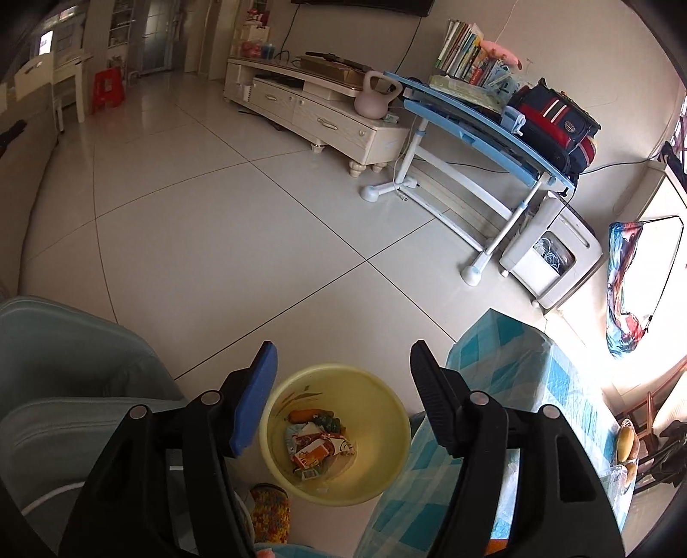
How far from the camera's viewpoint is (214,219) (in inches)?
33.76

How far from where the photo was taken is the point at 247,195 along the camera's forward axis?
39.13 inches

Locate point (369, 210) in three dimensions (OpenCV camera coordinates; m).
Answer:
(0.122, -0.295, 1.133)

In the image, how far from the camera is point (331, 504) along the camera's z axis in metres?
0.25

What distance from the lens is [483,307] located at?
95.0 cm

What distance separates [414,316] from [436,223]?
61.3 cm

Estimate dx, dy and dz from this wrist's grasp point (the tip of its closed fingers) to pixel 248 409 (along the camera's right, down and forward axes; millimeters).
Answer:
(-31, 10, -53)

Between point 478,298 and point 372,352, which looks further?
point 478,298

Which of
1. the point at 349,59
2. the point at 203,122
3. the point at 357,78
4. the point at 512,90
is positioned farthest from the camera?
the point at 203,122

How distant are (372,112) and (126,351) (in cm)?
128.6

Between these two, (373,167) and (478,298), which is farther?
(373,167)

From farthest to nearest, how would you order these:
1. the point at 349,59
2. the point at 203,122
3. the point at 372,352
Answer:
the point at 203,122
the point at 349,59
the point at 372,352

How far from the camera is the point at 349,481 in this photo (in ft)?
1.21

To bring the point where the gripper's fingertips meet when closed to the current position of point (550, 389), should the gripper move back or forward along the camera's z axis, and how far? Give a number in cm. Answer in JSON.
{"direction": "forward", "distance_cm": 9.8}

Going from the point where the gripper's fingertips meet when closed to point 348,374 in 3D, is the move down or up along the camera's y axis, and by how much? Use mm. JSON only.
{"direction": "down", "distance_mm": 112}

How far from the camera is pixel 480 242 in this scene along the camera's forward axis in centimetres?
122.9

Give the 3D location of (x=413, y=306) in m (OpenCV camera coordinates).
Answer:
(0.236, 0.093, 0.851)

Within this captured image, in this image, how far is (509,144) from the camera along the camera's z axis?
0.68 metres

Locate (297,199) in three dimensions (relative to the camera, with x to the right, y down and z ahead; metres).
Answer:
(-0.183, -0.325, 1.048)

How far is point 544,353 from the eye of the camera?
0.27m

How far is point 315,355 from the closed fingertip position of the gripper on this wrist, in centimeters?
54.9

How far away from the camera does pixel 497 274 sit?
113.3 centimetres

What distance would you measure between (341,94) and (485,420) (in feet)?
4.94

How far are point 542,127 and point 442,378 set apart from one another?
916 millimetres

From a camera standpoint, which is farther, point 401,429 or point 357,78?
point 357,78

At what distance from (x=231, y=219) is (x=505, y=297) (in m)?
1.19

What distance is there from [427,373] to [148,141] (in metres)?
1.80
